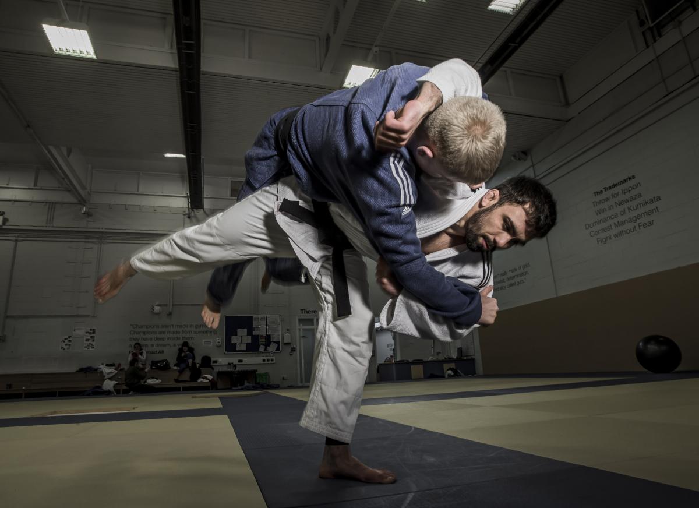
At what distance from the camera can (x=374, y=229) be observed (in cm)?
116

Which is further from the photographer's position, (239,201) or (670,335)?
(670,335)

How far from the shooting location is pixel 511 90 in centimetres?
772

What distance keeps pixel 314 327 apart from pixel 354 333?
11.0m

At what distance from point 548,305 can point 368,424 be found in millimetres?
7062

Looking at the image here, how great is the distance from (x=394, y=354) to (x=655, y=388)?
32.1 ft

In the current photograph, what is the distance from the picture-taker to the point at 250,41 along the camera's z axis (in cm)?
670

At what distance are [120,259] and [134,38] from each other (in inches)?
257

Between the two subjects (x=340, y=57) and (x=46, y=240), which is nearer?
(x=340, y=57)

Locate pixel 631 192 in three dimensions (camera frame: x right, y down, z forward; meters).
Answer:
(4.42, -0.96, 6.87)

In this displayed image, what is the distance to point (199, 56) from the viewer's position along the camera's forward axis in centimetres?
574

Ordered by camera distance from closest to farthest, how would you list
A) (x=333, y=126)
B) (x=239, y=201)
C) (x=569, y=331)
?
(x=333, y=126) → (x=239, y=201) → (x=569, y=331)

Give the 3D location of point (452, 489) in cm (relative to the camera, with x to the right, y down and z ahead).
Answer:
(25, 58, 109)

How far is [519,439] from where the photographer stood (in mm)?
1733

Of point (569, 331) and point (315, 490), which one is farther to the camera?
point (569, 331)

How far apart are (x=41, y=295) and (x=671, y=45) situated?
1318 cm

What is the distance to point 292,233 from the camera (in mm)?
1428

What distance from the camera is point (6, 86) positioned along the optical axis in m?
6.71

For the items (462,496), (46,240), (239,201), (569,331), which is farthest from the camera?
(46,240)

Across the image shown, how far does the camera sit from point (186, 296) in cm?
1116

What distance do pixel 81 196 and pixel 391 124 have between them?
38.3ft

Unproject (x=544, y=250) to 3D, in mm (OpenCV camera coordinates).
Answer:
(3880, -64, 8719)

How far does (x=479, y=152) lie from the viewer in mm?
1098
